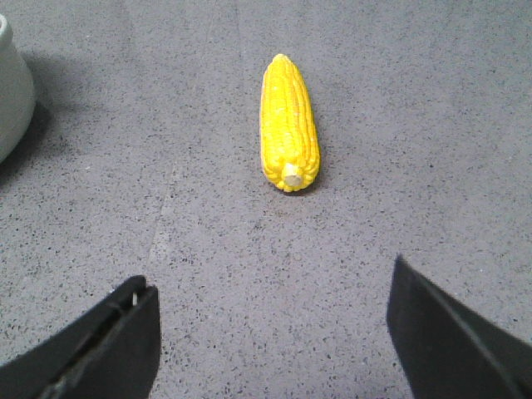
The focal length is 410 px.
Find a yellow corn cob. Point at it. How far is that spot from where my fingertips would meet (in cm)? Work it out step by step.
Where the fingertips would meet: pixel (273, 302), depth: about 11.7 cm
Yellow corn cob: pixel (288, 139), depth: about 33.7 cm
Forward = object depth - fingertip depth = 33.7 - 11.7 = 22.0 cm
Right of the fingertips: about 1.8 cm
Down from the fingertips: about -7.4 cm
Total distance = sqrt(forward^2 + right^2 + down^2) = sqrt(22.0^2 + 1.8^2 + (-7.4)^2) = 23.3 cm
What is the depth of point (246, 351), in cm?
27.5
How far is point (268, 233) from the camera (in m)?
0.334
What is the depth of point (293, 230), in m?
0.335
